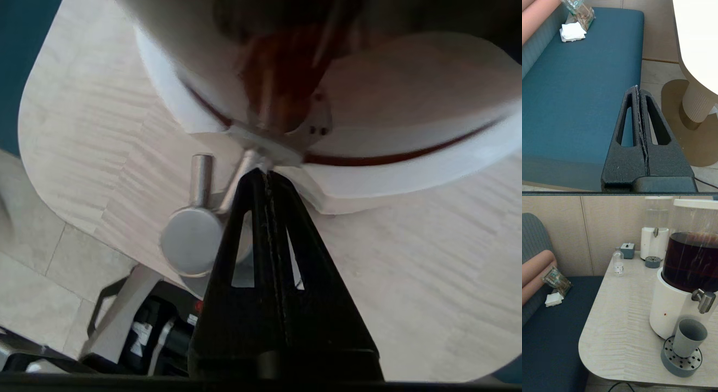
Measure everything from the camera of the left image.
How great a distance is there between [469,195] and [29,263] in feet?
4.70

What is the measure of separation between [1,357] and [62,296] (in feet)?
2.77

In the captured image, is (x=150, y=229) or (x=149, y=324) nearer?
(x=150, y=229)

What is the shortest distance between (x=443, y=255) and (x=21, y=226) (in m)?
1.43

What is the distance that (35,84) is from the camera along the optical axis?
443mm

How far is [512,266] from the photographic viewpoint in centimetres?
34.8

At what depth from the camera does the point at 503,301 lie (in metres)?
0.35

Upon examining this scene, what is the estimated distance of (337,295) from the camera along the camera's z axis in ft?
0.27

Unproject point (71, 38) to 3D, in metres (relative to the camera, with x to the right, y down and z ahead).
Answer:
(-0.251, -0.208, 0.440)

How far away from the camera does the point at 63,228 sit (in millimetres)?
1239

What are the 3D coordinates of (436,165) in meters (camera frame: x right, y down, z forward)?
(0.068, -0.012, 0.141)

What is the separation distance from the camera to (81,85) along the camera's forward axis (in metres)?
0.43

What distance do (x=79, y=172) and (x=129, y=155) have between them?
72 mm

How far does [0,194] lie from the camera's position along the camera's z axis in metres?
1.29

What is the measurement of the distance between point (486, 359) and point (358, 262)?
5.68 inches

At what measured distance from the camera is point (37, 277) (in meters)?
1.25

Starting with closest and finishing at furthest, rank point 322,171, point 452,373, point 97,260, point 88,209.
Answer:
point 322,171 → point 452,373 → point 88,209 → point 97,260

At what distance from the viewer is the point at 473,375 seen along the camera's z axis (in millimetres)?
345

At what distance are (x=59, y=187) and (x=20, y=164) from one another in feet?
3.62

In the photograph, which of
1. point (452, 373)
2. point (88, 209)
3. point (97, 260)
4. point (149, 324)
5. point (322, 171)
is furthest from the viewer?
point (97, 260)

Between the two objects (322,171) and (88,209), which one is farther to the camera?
(88,209)

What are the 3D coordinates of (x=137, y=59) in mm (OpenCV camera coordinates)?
(-153, -169, 422)

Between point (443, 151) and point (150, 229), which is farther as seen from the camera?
point (150, 229)
